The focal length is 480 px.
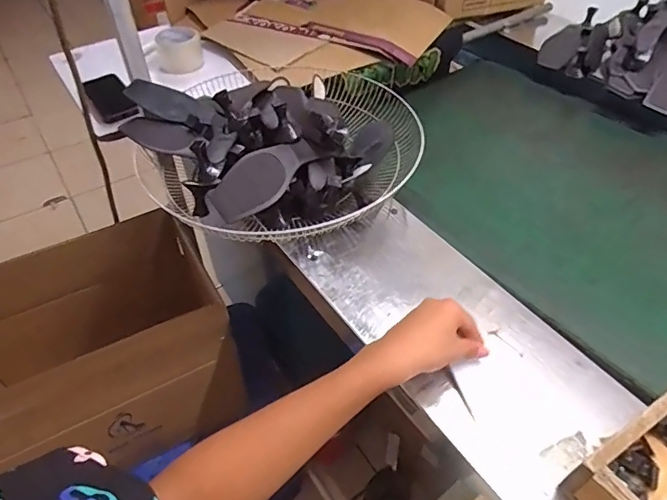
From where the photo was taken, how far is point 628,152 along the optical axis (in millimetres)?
870

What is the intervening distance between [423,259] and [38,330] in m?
0.796

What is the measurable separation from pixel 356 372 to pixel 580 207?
0.566 meters

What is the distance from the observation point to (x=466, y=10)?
44.16 inches

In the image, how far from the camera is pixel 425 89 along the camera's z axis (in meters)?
1.049

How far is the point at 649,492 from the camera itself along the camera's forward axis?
44.4 cm

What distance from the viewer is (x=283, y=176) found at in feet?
2.114

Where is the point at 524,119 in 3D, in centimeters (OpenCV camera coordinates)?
(38.5, -26.5, 98.4)

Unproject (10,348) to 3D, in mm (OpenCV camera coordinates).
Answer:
(-652, 199, 942)

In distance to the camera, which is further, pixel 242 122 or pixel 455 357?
pixel 242 122

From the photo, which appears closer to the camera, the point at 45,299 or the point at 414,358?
the point at 414,358

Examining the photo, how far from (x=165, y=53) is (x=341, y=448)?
3.294 feet

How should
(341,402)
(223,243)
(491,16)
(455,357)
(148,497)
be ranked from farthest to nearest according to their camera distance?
(223,243) > (491,16) > (455,357) > (341,402) > (148,497)

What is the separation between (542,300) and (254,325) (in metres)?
0.755

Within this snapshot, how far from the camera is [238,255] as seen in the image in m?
1.540

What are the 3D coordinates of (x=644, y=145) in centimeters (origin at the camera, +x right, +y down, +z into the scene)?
(55.3, -18.7, 87.8)

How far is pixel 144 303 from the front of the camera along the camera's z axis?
3.374ft

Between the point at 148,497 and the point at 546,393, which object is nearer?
the point at 148,497

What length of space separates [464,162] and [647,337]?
401 millimetres

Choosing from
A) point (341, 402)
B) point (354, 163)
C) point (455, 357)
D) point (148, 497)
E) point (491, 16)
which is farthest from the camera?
point (491, 16)

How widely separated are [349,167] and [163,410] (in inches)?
22.01

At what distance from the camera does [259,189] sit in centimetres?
63.6

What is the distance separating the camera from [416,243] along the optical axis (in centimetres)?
67.7
